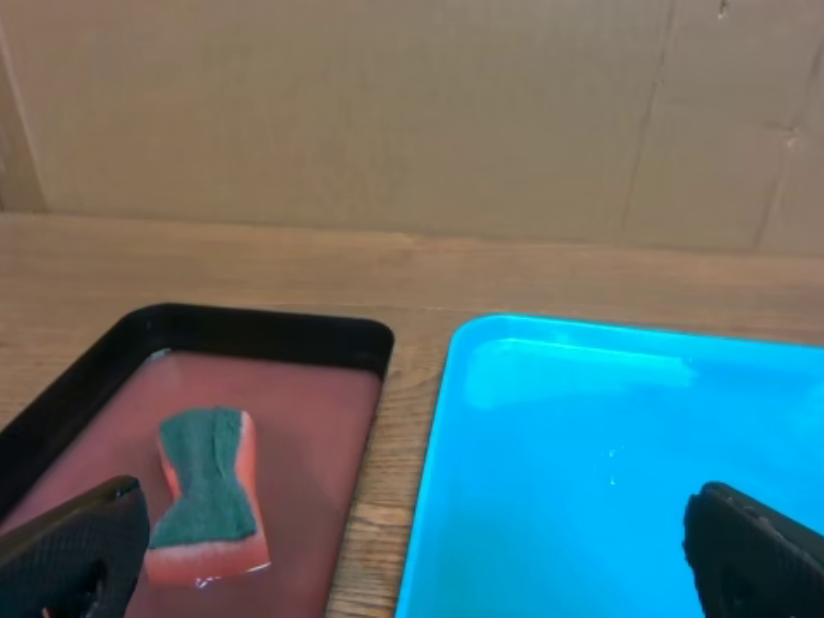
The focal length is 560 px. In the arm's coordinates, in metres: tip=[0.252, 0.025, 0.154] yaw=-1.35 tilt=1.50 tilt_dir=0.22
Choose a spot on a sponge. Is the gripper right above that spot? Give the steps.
Sponge: at (210, 481)
Spot straight below the gripper: below the image
Gap right in the image ~ -0.097 m
Gap up in the image ~ 0.128 m
Image right, in the arm's axes = (cos(yaw), sin(yaw)) = (cos(-1.35), sin(-1.35)) = (0.219, -0.976)
Image up, in the arm's axes = (-sin(yaw), cos(yaw)) = (0.976, 0.219)
Move = gap right * image right + gap up * image up = -0.097 * (0.219, -0.976) + 0.128 * (0.976, 0.219) = (0.104, 0.123) m
New position = tip + move = (0.252, 0.025) + (0.104, 0.123) = (0.356, 0.148) m
Distance to move = sqrt(0.104**2 + 0.123**2) = 0.161 m
Lined up (within 0.02 m)? 0.161 >= 0.02, so no
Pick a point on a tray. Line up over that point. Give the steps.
Tray: at (555, 412)
Spot straight below the gripper: below the image
Gap right in the image ~ 0.094 m
Gap up in the image ~ 0.216 m
Image right, in the arm's axes = (cos(yaw), sin(yaw)) = (cos(-1.35), sin(-1.35)) = (0.219, -0.976)
Image up, in the arm's axes = (-sin(yaw), cos(yaw)) = (0.976, 0.219)
Move = gap right * image right + gap up * image up = 0.094 * (0.219, -0.976) + 0.216 * (0.976, 0.219) = (0.231, -0.044) m
New position = tip + move = (0.252, 0.025) + (0.231, -0.044) = (0.483, -0.019) m
Distance to move = sqrt(0.231**2 + (-0.044)**2) = 0.235 m
Lined up before moving (within 0.02 m)? 0.235 >= 0.02, so no
